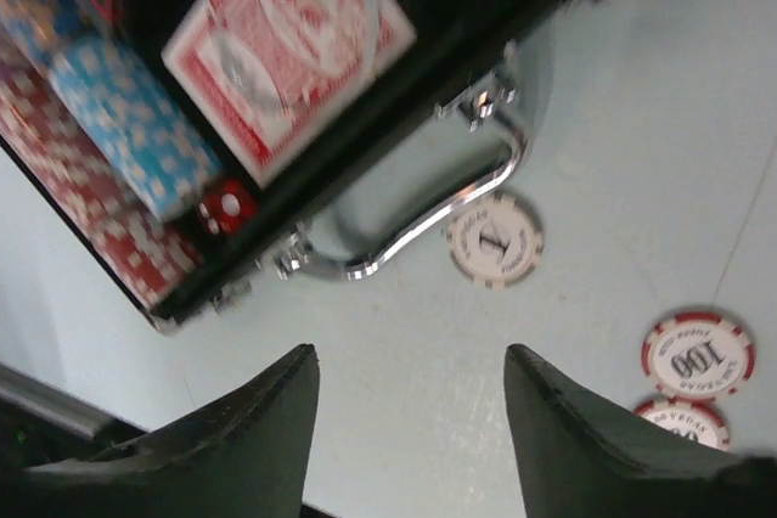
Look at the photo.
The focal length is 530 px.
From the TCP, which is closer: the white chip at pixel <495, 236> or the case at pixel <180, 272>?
The white chip.
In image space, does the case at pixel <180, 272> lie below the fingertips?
No.
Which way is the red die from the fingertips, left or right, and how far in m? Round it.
Left 0.08 metres.
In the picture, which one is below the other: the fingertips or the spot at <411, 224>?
The fingertips.
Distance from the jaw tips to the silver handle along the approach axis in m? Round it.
Roughly 0.07 metres.
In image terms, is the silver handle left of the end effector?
No.
